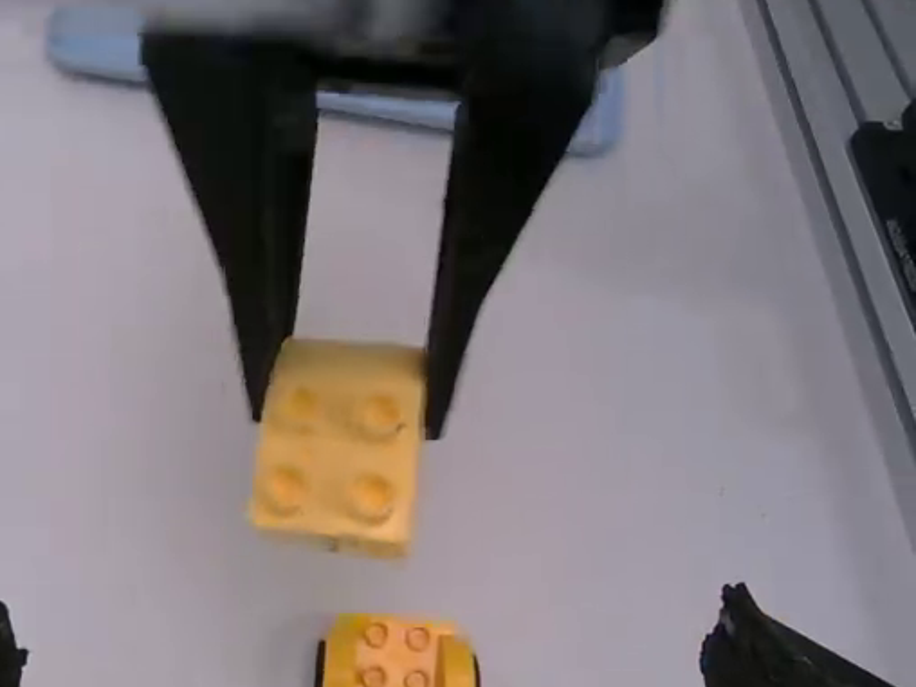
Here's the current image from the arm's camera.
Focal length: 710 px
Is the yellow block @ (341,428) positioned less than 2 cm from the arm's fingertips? Nope.
